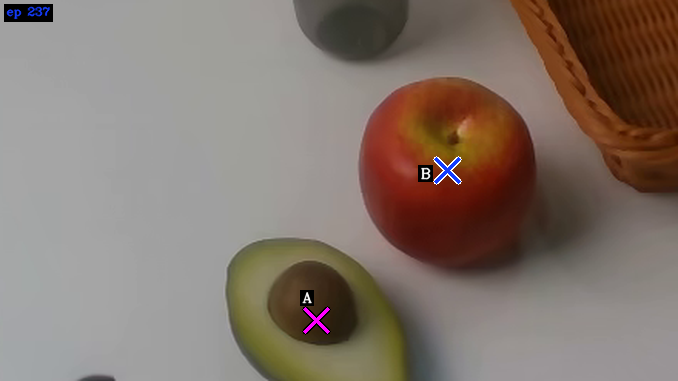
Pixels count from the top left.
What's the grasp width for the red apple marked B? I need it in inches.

2.9 inches

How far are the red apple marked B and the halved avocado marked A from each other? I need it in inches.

3.1 inches

